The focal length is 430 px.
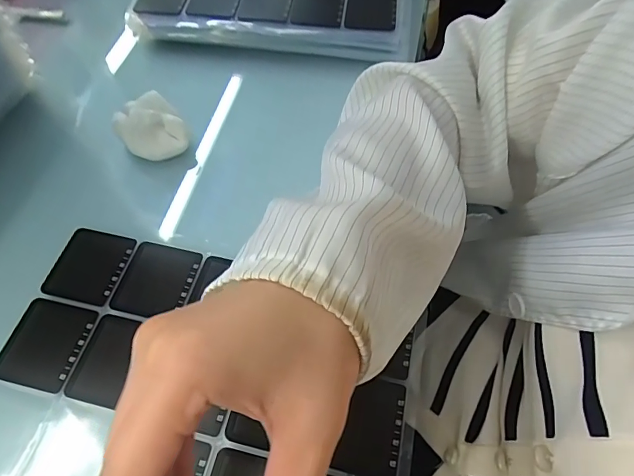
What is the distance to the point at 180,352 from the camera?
0.131m

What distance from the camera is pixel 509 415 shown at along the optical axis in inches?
11.72

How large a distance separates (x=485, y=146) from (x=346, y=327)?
191 millimetres

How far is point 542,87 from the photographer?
0.249 meters

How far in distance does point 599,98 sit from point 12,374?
38.3 cm

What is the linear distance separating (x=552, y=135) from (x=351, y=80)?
238 millimetres

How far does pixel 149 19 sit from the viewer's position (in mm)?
433

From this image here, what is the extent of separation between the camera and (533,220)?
317mm

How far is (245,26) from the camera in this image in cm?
40.7

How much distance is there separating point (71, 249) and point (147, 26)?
249mm

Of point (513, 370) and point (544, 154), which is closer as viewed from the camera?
point (544, 154)

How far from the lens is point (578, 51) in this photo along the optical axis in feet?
0.764

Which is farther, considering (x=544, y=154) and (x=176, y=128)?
(x=176, y=128)

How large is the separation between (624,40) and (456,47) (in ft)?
0.366

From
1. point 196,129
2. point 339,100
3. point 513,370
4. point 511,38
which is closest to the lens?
point 511,38

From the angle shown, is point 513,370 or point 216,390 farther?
point 513,370

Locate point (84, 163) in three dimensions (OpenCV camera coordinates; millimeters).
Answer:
(-279, -90, 515)

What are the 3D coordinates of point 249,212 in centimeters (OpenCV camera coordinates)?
(-10.7, -4.0, 67.7)

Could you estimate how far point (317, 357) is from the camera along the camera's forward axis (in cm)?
14.7

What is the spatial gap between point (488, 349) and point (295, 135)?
0.349 m

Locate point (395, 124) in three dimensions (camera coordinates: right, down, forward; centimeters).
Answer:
(4.5, -6.5, 24.6)

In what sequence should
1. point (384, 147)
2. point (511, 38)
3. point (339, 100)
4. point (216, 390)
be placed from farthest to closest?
1. point (339, 100)
2. point (511, 38)
3. point (384, 147)
4. point (216, 390)

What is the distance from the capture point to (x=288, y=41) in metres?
0.416
